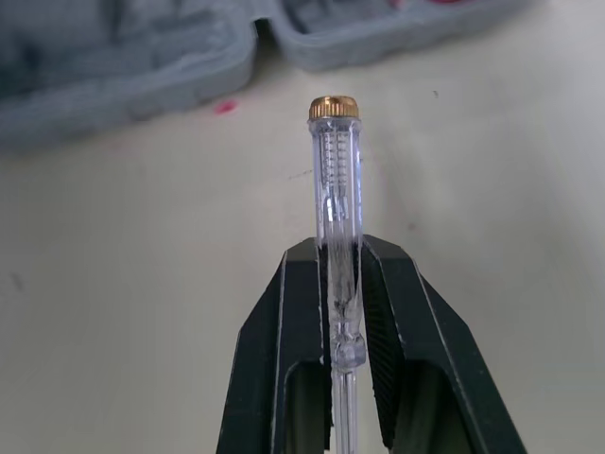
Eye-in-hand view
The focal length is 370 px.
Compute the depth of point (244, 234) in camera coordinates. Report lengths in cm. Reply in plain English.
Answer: The z-distance from the camera to point (244, 234) is 12.8 centimetres.
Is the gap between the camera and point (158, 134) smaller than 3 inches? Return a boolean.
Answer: False
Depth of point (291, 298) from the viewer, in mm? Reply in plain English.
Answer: The distance between the lens and point (291, 298) is 67 millimetres.
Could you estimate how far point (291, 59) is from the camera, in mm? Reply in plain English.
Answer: Point (291, 59) has a depth from the camera of 142 millimetres.
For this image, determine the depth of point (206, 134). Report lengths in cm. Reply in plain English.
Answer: Measured from the camera, point (206, 134) is 13.7 centimetres away.
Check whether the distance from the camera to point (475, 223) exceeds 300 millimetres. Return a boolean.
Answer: False
